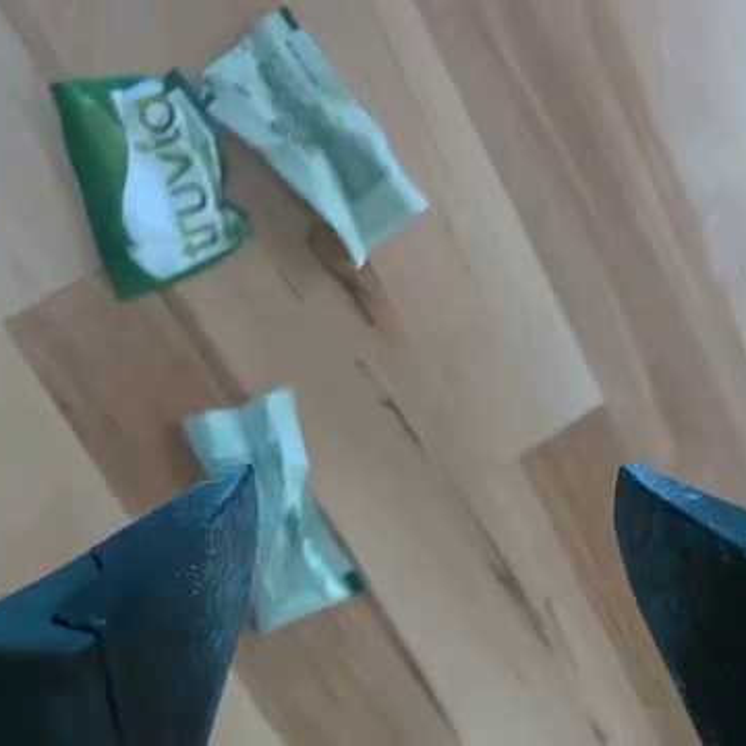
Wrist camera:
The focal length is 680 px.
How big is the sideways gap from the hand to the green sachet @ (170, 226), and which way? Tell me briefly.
Probably 62 mm left.
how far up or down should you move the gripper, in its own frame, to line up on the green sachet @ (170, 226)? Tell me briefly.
Moving 32 mm up aligns it.
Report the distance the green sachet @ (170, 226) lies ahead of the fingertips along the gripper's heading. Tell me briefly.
Around 71 mm to go.
